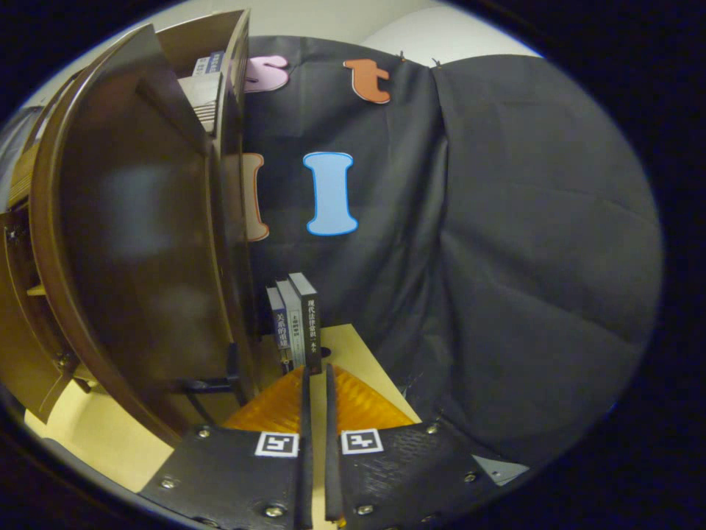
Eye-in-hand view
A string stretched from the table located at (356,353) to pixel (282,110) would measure 0.843 meters.
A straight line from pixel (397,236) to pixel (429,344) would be 0.505 meters long.
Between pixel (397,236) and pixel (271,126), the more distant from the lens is pixel (397,236).
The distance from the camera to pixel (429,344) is 0.872 meters.
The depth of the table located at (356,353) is 0.613 meters.
